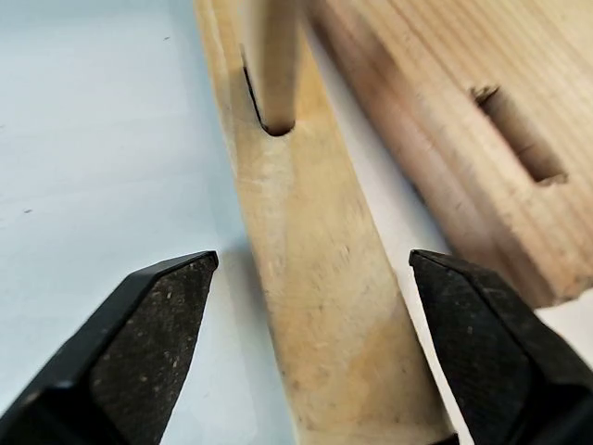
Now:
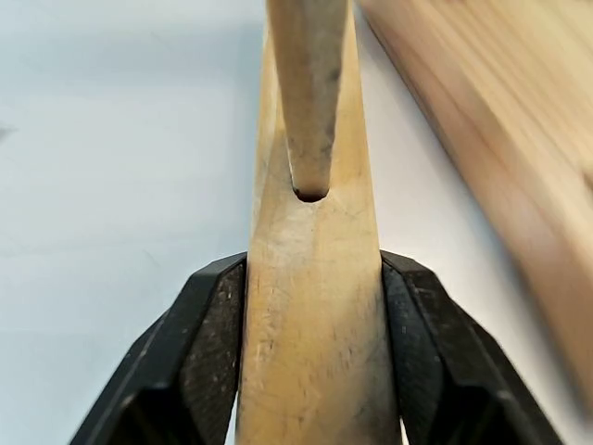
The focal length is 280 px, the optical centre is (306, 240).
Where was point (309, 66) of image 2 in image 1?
moved
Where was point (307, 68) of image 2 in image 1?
moved
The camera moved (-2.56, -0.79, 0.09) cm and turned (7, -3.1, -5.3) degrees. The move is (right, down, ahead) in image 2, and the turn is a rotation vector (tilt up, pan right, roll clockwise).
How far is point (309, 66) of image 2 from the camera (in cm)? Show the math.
Match in image 1: it moved, so can't triangulate
Depth by eye ≈ 5.1 cm
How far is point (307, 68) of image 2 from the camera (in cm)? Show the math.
Match in image 1: it moved, so can't triangulate
Depth by eye ≈ 5.2 cm
